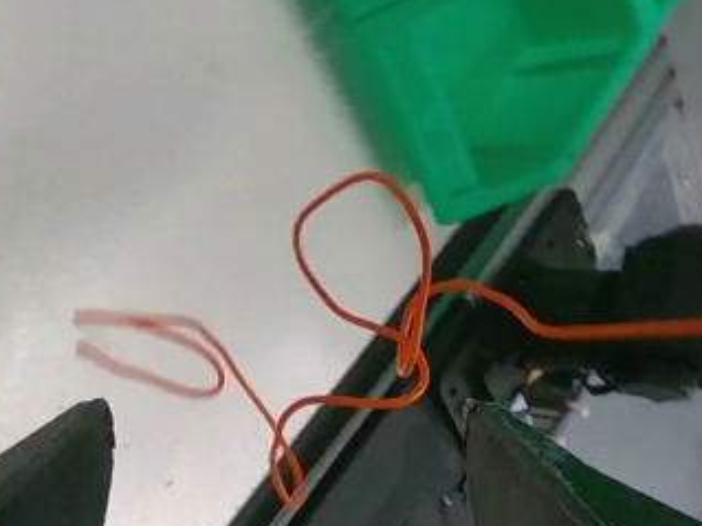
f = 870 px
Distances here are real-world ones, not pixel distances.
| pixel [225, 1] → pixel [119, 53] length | 6.5 centimetres |
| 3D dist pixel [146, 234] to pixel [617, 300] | 27.1 centimetres |
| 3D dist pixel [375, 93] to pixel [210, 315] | 15.1 centimetres |
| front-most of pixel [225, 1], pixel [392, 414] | pixel [225, 1] |
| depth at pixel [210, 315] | 38.2 centimetres |
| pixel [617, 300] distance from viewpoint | 49.0 centimetres |
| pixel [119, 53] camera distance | 34.7 centimetres |
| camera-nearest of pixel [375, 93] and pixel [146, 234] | pixel [146, 234] |
